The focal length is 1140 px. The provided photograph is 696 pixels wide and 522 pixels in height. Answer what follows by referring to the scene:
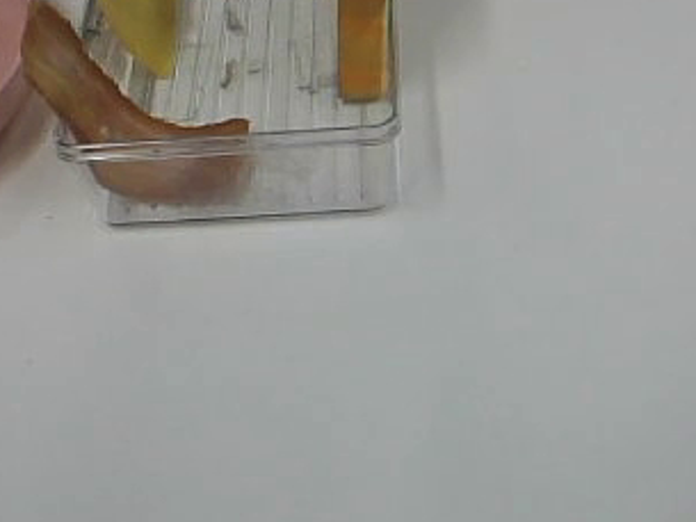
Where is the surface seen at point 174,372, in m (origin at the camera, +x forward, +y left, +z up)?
(0.421, 0.065, -0.042)

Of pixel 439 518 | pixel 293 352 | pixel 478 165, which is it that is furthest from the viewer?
pixel 478 165

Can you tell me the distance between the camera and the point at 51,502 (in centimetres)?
38.9

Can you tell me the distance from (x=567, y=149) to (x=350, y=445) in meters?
0.167

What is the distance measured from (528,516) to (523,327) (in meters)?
0.077

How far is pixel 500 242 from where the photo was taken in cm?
45.0

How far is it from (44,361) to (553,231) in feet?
0.667

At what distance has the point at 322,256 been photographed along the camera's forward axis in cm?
45.2

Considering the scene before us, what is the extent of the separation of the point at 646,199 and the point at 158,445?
0.703 feet

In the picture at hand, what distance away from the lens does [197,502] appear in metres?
0.385

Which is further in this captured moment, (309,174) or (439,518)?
(309,174)

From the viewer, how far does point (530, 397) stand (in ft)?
1.319

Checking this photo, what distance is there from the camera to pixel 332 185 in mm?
456

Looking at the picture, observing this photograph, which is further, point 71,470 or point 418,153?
point 418,153

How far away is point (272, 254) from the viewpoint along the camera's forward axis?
1.494ft

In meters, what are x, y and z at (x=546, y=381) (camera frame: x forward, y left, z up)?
(0.406, -0.070, -0.043)

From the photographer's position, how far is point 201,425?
405 mm

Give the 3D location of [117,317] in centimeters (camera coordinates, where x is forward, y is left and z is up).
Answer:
(44.0, 9.0, -2.2)

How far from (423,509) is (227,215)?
0.508 ft

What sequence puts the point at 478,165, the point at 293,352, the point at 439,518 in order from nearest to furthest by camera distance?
the point at 439,518 → the point at 293,352 → the point at 478,165

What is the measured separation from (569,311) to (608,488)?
2.94 inches

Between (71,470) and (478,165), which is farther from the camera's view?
(478,165)

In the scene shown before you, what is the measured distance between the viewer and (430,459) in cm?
38.9
